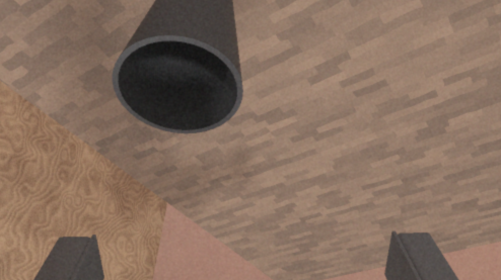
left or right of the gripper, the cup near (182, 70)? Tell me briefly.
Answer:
That's left.
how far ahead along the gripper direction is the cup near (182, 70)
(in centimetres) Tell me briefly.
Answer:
I'd say 16.1 centimetres.
